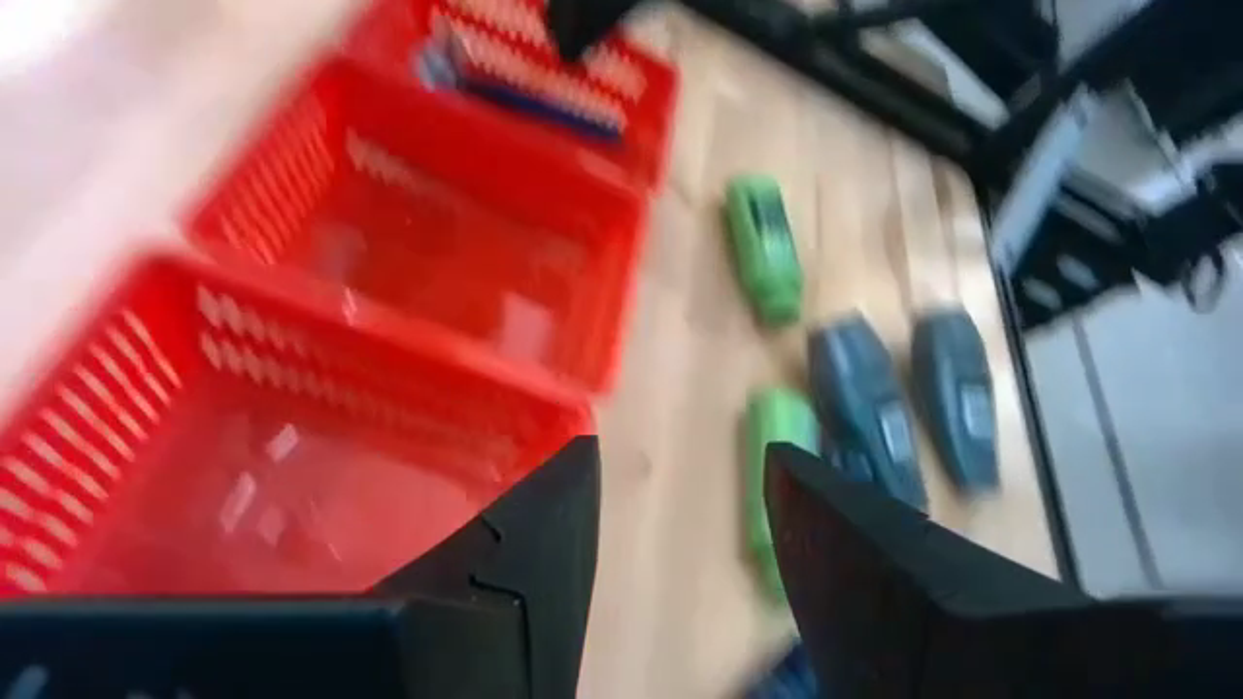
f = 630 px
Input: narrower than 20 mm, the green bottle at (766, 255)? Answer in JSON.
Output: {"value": false}
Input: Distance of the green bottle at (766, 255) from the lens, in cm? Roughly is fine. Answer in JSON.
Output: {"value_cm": 37}
